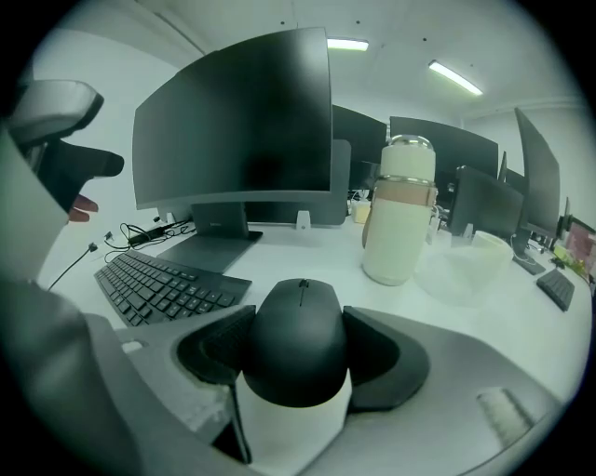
Operator: Report the depth value at point (358, 263). Answer in inches. Round it. Number only.
Robot: 10
Operator: Point (239, 152) is how far from point (390, 304) (inches)? Round it. Number only.
Robot: 12
Operator: I need the actual distance from the black mouse located at (298, 337) to point (201, 273), not the on-screen one. Answer in inches. Round it. Number only.
Robot: 8
